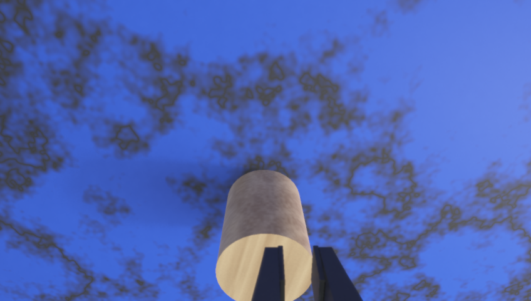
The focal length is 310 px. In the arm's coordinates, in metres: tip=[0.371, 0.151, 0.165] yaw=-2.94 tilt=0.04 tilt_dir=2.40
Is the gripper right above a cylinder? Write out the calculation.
Cylinder: at (260, 226)
Spot straight below the gripper: (281, 155)
Gap right in the image ≈ -0.014 m
Gap up in the image ≈ -0.009 m
Image right, in the arm's axes = (cos(yaw), sin(yaw)) = (cos(-2.94), sin(-2.94)) = (-0.980, -0.200)
Image up, in the arm's axes = (-sin(yaw), cos(yaw)) = (0.200, -0.980)
Move = gap right × image right + gap up × image up = -0.014 × (-0.980, -0.200) + (-0.009) × (0.200, -0.980) = (0.012, 0.012) m
Target = tip + move = (0.371, 0.151) + (0.012, 0.012) = (0.383, 0.163) m
Length of the move = √(0.012² + 0.012²) = 0.017 m
Lined up (within 0.02 m)? 0.017 < 0.02, so yes
